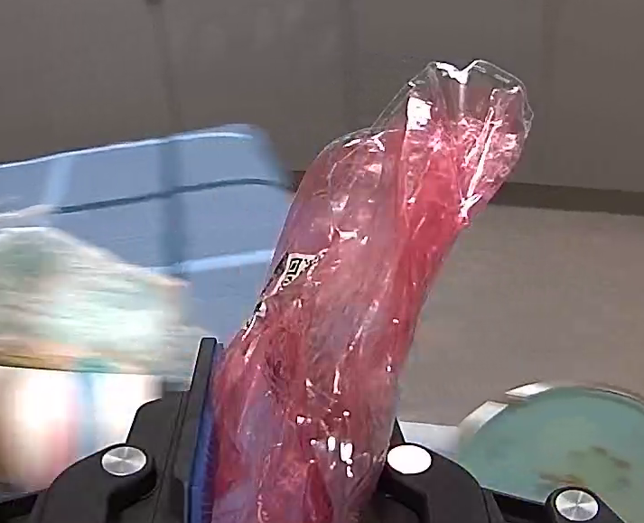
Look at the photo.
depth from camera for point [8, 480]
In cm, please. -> 18.1
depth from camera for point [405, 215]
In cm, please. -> 10.0
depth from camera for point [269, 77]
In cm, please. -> 116.6
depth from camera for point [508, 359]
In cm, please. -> 92.1
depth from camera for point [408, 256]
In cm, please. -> 9.7
